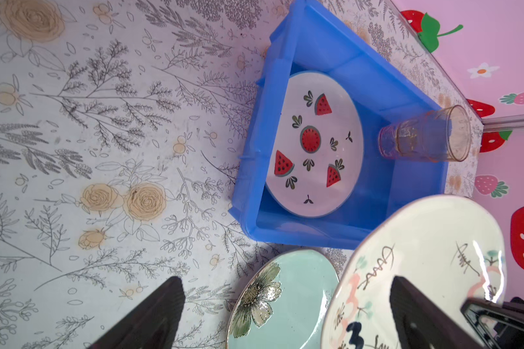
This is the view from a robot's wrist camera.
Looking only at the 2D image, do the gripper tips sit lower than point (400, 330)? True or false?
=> False
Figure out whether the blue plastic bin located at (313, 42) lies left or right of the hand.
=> Right
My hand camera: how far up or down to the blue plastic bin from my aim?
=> Up 9.3 cm
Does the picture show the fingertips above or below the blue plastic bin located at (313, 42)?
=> Below
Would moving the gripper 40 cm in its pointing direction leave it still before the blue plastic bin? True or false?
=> False
